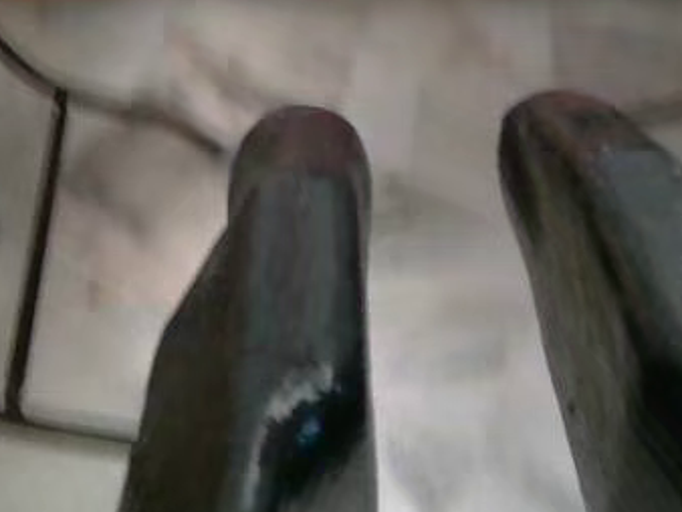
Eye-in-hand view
The surface at x=144, y=450 and the surface at x=455, y=470: which one is nearer to the camera?

The surface at x=144, y=450

Camera distance of the surface at x=620, y=192? A rough figure will do.

7 centimeters

dist the surface at x=457, y=371 to the surface at x=75, y=500? A rough figure will do.

42 centimeters

For my depth test, please say which of the surface at x=567, y=101 and the surface at x=457, y=371 is the farther object.

The surface at x=457, y=371

what is distance between the surface at x=455, y=470 and the surface at x=620, y=192
A rough figure will do.

82 centimeters

